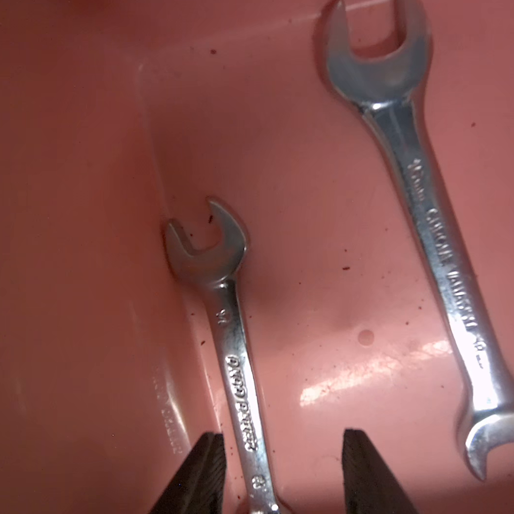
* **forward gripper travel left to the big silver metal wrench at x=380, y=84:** 5cm
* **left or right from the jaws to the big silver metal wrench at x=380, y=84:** right
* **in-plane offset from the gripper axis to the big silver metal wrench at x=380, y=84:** right by 3cm, up by 9cm
